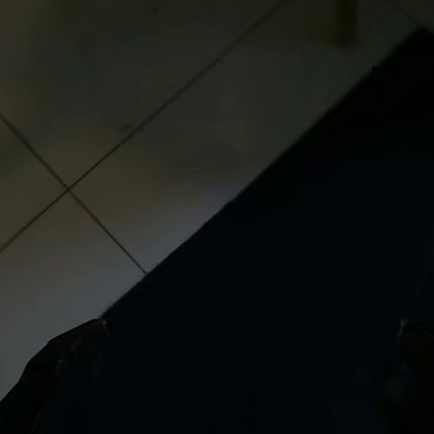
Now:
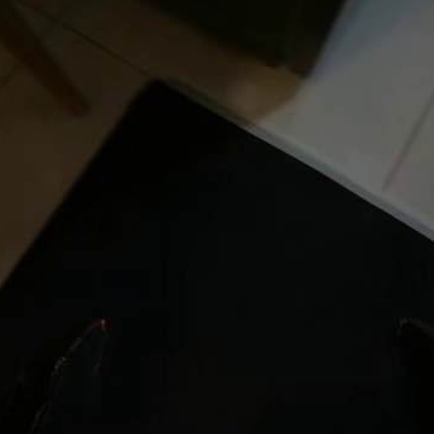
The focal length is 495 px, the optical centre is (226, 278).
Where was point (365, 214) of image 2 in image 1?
out of view
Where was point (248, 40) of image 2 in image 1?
out of view
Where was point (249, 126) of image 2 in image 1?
out of view
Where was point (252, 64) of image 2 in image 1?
out of view
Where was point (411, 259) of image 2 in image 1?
out of view
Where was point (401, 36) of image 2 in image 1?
out of view
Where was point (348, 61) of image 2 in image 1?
out of view
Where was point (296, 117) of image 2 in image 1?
out of view
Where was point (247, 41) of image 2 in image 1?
out of view
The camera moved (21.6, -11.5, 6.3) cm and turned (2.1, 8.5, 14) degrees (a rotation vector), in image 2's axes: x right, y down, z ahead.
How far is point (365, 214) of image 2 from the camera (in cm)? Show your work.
In image 1: out of view, so can't triangulate
Depth by eye: about 76.3 cm
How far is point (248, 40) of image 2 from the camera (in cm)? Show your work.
In image 1: out of view, so can't triangulate
Depth by eye: about 77.9 cm
